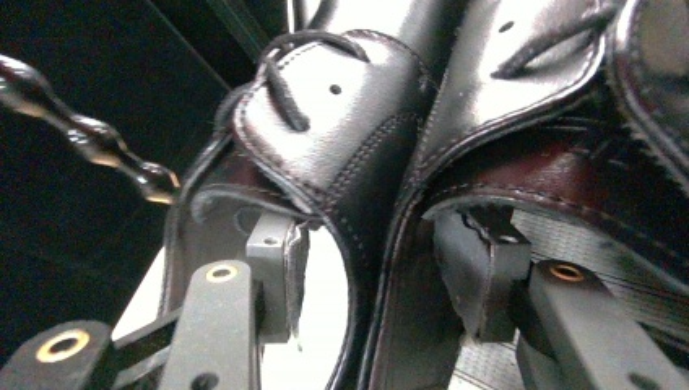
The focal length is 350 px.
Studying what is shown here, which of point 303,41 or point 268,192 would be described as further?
point 303,41

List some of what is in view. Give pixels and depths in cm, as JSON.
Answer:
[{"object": "adjoining shoe walls", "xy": [366, 244], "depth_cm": 10.8}]

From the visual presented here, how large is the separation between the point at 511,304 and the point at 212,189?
0.09 m

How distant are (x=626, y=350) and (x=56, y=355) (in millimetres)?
88

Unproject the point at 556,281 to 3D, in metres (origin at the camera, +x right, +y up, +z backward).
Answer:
(0.041, -0.017, -0.067)

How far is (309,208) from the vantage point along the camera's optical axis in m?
0.09

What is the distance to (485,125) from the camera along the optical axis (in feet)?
0.29

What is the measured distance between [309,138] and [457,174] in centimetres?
4.5

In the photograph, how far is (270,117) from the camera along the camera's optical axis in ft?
0.36

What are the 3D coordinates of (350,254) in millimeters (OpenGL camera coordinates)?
(2, -17, -102)

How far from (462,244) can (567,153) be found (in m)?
0.03

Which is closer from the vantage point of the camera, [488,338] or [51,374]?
[51,374]

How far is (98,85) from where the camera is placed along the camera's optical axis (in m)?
0.86

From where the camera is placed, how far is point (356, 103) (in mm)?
124

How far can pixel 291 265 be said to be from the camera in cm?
8.2

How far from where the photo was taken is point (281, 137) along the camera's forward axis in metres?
0.11

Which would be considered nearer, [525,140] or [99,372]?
[99,372]

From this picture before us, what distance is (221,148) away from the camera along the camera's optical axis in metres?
0.12
